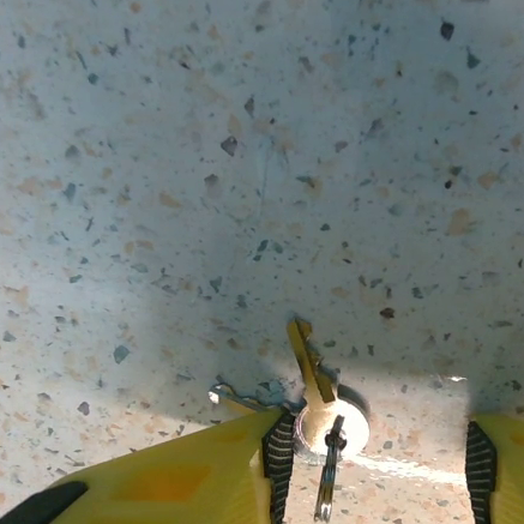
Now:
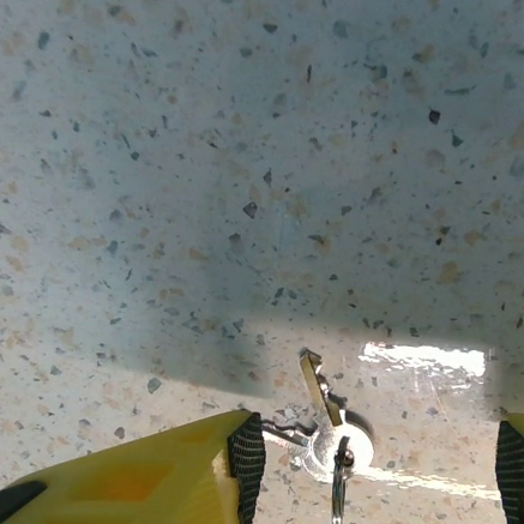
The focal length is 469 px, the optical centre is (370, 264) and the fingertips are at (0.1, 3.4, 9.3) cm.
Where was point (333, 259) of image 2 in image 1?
[326, 205]
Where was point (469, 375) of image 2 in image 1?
[479, 344]
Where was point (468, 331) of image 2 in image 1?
[479, 292]
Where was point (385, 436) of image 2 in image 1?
[381, 412]
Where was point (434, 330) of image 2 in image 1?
[440, 290]
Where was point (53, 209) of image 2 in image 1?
out of view
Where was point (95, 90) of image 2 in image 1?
out of view
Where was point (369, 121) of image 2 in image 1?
[370, 36]
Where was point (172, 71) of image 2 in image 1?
out of view
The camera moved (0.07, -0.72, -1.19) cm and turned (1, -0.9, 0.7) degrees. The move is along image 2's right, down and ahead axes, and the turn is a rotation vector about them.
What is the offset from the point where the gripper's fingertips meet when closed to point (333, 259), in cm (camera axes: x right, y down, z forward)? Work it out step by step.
Match in image 1: (326, 205)
Lens distortion: small
Without the rotation = (326, 205) rotated by (-1, 0.9, -0.7) degrees = (333, 214)
Shift in y = 214 − 259 = -45 px
Pixels from centre = 214 − 264 = -50 px
Depth = (focal length × move down − pixels from centre × move ahead) / shift = (469 × (-0.72) − (-50) × (-1.19)) / (-45) = (-337.68 − 59.5) / (-45) = -397.18 / (-45) = 8.8 cm
Right of the camera = (x − centre x) × depth / focal length = (333 − 370) × 8.8 / 469 = -0.7 cm
Down from the camera = (y − centre y) × depth / focal length = (259 − 264) × 8.8 / 469 = -0.1 cm
From the fingertips = (right, down, depth) − fingertips = (-0.7, -0.1, 8.8) − (0.1, 3.4, 9.3) = (-0.8, -3.5, -0.5) cm
Would closing now pinch that exact spot? no
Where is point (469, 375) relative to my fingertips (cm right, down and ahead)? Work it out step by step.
Match in image 1: (479, 344)
Lens distortion: small
Without the rotation = (479, 344) rotated by (-1, 0.9, -0.7) degrees = (488, 351)
Shift in y = 351 − 375 = -24 px
Pixels from centre = 351 − 264 = 87 px
Depth = (focal length × move down − pixels from centre × move ahead) / shift = (469 × (-0.72) − 87 × (-1.19)) / (-24) = (-337.68 − (-103.53)) / (-24) = -234.15 / (-24) = 9.8 cm
Right of the camera = (x − centre x) × depth / focal length = (469 − 370) × 9.8 / 469 = 2.1 cm
Down from the camera = (y − centre y) × depth / focal length = (375 − 264) × 9.8 / 469 = 2.3 cm
From the fingertips = (right, down, depth) − fingertips = (2.1, 2.3, 9.8) − (0.1, 3.4, 9.3) = (2.0, -1.1, 0.5) cm
Would closing now pinch that exact spot? maybe
